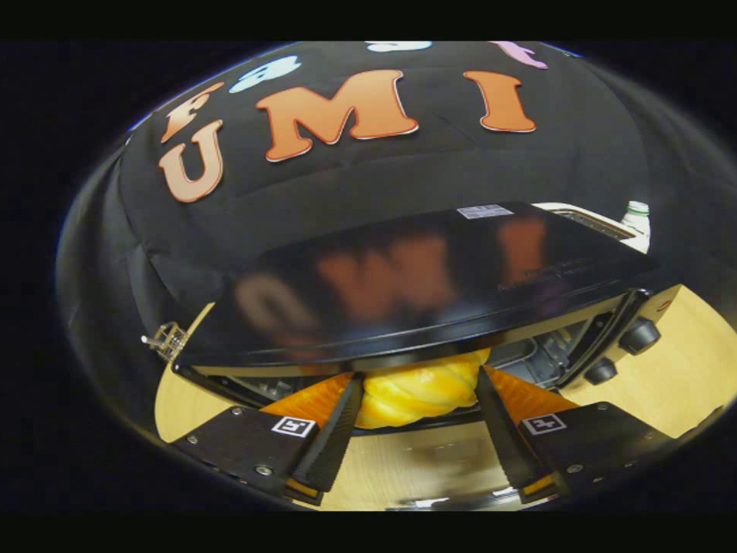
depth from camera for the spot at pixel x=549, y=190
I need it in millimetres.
The camera is separated from the spot at pixel x=549, y=190 by 554 millimetres.
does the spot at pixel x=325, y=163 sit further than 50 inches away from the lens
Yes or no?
no
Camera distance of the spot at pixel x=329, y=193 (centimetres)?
Along the camera's viewing axis, the spot at pixel x=329, y=193 is 62.4 centimetres out.
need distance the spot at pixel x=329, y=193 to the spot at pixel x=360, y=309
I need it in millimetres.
The segment joining the spot at pixel x=329, y=193 and the spot at pixel x=360, y=309 has a length of 564 millimetres.
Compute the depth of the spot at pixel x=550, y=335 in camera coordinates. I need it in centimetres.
The depth of the spot at pixel x=550, y=335 is 16.9 centimetres.
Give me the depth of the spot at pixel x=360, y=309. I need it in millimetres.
The z-distance from the camera to the spot at pixel x=360, y=309 is 138 millimetres.
